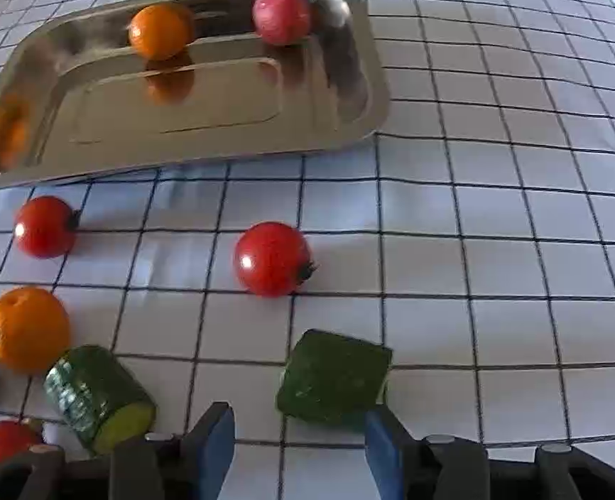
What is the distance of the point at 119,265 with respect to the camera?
260 mm

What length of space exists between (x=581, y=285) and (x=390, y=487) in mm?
197

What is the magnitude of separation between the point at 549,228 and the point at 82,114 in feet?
0.994

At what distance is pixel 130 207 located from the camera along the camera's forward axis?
282 millimetres

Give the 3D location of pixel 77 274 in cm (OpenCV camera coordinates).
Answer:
(-11.9, 1.1, 25.8)

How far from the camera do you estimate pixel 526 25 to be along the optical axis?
38.2cm

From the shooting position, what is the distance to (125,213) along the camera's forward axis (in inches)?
11.00

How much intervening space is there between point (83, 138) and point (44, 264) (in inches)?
3.84

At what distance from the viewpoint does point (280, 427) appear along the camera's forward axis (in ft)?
0.689

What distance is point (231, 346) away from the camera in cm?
23.2

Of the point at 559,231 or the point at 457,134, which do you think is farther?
the point at 457,134

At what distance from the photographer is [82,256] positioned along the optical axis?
26.5 cm

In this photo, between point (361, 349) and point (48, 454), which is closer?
point (48, 454)

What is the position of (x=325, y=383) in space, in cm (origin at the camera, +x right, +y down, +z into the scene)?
(0.7, 4.8, 18.8)

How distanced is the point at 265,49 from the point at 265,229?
0.605 feet

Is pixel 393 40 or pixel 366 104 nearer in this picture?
pixel 366 104

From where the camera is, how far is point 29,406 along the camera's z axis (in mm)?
216

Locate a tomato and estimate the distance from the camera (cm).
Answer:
(272, 258), 22.7 cm
